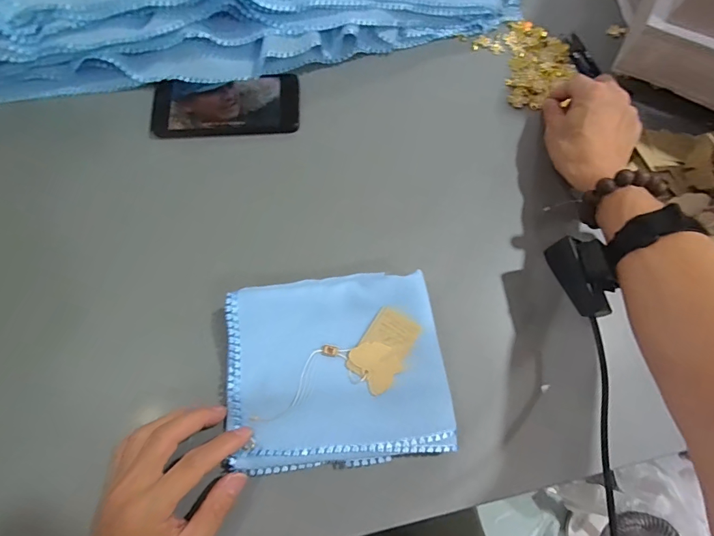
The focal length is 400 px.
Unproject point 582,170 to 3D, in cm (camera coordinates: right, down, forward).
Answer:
(21.2, -9.2, 37.3)

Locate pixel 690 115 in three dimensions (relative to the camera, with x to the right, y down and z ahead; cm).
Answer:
(38.2, -17.5, 45.4)

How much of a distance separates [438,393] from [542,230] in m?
0.21

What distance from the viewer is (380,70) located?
49.2cm

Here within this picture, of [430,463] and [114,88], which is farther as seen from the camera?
[114,88]

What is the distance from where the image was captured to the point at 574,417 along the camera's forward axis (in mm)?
351

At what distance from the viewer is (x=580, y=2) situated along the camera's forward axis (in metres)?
0.53

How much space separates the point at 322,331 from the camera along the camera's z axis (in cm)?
35.3

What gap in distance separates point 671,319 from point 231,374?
13.03 inches

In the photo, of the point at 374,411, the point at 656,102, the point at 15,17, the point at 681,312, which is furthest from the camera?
the point at 656,102

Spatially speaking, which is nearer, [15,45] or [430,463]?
[430,463]

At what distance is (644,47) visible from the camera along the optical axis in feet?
1.33

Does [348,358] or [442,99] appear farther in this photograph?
[442,99]

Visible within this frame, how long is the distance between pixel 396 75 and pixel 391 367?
35.8 centimetres

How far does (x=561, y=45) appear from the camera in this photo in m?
0.49

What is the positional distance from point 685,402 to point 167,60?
0.58 m

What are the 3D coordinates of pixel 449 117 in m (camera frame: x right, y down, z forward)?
(0.112, -0.180, 0.477)

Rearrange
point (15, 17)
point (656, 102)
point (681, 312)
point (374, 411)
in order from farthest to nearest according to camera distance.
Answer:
point (656, 102) → point (15, 17) → point (374, 411) → point (681, 312)

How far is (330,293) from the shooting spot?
362 mm

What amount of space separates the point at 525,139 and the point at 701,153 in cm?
16.5

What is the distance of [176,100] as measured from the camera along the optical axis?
45.8 cm

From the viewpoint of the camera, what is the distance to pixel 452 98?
484 millimetres

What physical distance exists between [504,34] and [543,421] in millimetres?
460
